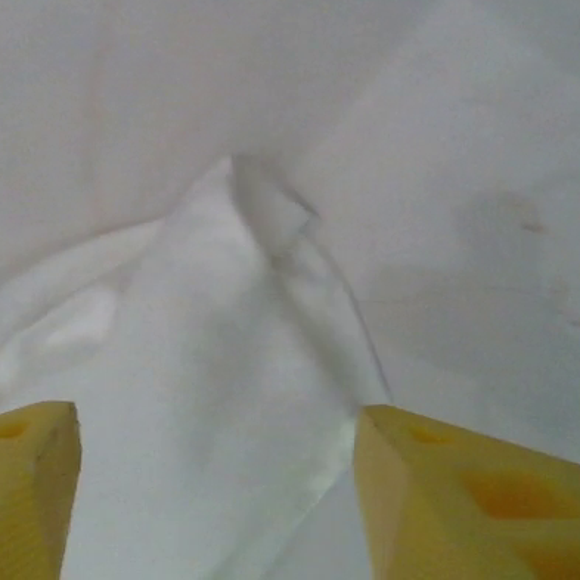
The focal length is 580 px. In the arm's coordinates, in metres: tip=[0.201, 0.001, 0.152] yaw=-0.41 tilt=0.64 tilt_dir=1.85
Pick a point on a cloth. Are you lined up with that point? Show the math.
Cloth: at (201, 335)
Spot straight below the gripper: (372, 320)
Offset right in the picture: about -0.056 m
Offset up in the picture: about -0.006 m
Picture right, in the arm's axes = (cos(yaw), sin(yaw)) = (cos(-0.41), sin(-0.41)) = (0.917, -0.399)
Picture up, in the arm's axes = (-sin(yaw), cos(yaw)) = (0.399, 0.917)
Move = offset right * picture right + offset up * picture up = -0.056 * (0.917, -0.399) + (-0.006) * (0.399, 0.917) = (-0.054, 0.017) m
Target = tip + move = (0.201, 0.001) + (-0.054, 0.017) = (0.147, 0.018) m
Distance to move = sqrt((-0.054)^2 + 0.017^2) = 0.057 m
Lined up (within 0.02 m)? 0.057 >= 0.02, so no
